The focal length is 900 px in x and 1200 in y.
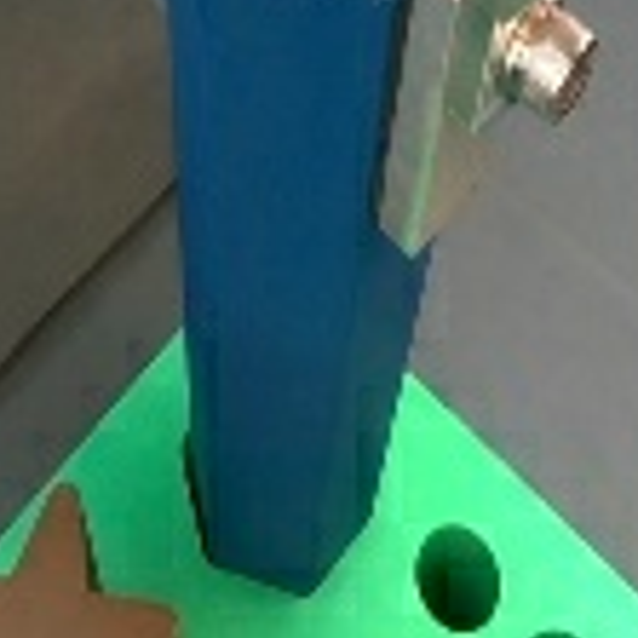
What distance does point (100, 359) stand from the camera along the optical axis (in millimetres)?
316

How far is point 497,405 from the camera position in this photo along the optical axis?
0.322 m

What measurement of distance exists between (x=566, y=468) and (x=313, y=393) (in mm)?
171

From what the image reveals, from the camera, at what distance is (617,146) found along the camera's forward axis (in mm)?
378

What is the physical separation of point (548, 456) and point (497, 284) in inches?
2.14

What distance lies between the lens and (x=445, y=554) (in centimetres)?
25.9

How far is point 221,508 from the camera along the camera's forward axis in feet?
0.683

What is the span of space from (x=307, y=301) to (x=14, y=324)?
18.4cm

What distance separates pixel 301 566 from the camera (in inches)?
8.60

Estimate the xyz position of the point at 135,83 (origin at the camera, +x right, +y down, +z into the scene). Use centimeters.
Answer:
(-6.9, -6.6, 33.0)

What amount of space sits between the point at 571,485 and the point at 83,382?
16.9 centimetres

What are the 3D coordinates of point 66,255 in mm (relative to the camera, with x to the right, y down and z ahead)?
(-91, -17, 317)

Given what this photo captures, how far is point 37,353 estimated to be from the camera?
314 millimetres

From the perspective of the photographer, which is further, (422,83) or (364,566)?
(364,566)

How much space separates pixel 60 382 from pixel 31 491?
3.2 cm

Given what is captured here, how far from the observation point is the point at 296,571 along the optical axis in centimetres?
22.3

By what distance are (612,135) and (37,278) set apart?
0.235 metres

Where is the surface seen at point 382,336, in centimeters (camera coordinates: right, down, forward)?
(1.1, 0.2, 16.9)

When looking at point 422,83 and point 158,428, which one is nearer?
point 422,83

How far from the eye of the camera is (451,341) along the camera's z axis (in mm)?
332
